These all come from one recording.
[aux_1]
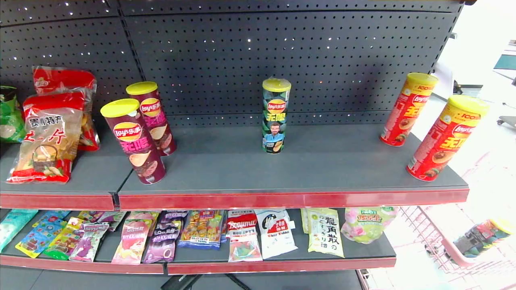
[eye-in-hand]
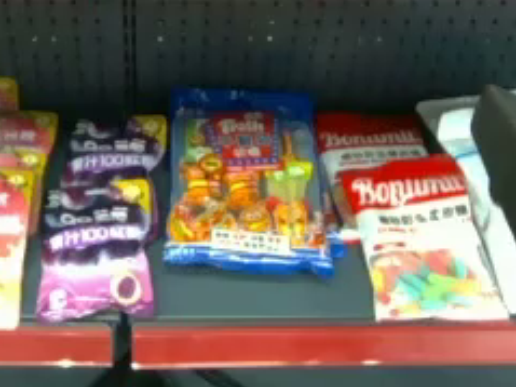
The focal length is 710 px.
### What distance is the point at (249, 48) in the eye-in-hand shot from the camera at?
about 31.1 in

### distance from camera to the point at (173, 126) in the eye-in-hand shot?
about 30.1 in

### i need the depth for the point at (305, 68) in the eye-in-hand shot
about 32.3 in

